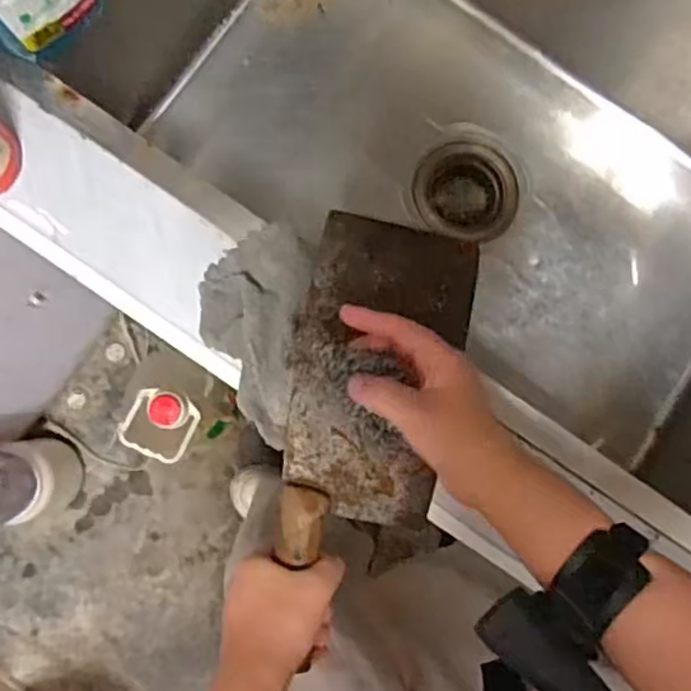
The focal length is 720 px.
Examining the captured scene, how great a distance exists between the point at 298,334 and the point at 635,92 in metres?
0.482

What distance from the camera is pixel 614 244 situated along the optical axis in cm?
73.0

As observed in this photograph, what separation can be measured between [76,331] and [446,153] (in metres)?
0.664

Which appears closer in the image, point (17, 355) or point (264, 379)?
point (264, 379)

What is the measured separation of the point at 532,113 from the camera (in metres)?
0.731

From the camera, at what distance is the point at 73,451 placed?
1243 mm

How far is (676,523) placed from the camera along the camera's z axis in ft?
1.711

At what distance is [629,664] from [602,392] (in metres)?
0.381

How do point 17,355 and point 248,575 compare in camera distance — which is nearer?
point 248,575

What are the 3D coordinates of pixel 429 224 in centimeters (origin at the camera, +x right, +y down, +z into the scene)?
(8.8, -12.4, 73.7)

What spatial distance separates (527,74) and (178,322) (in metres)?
0.442

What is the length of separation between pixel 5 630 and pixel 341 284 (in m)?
1.019

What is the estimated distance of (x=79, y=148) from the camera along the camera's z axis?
538 millimetres

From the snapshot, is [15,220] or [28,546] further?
[28,546]

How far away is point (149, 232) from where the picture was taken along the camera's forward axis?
0.539 m

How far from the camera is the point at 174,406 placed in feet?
3.193

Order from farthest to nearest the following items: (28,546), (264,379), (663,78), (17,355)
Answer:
(28,546)
(17,355)
(663,78)
(264,379)

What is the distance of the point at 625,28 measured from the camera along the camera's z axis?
0.701m

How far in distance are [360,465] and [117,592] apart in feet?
2.899

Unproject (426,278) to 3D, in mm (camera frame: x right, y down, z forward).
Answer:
(61, -49, 525)

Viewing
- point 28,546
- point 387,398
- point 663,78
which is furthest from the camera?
point 28,546

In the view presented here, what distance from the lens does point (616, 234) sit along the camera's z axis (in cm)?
73.4

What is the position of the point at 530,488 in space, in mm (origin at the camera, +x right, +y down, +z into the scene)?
(102, 78, 391)
